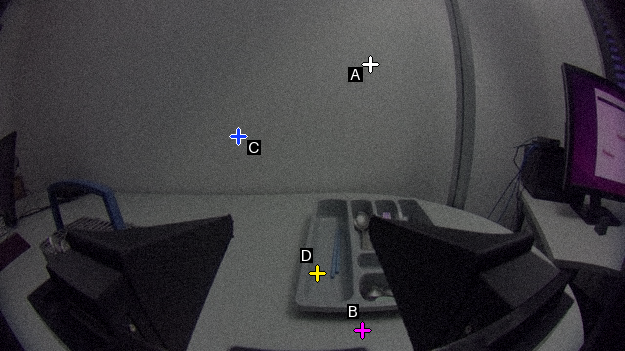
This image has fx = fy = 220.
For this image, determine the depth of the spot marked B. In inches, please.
approx. 9.3 inches
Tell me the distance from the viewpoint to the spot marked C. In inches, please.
approx. 30.1 inches
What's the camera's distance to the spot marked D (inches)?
approx. 14.6 inches
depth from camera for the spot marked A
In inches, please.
approx. 28.8 inches
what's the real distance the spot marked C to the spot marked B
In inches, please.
approx. 27.4 inches
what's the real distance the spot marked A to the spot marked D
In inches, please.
approx. 27.7 inches
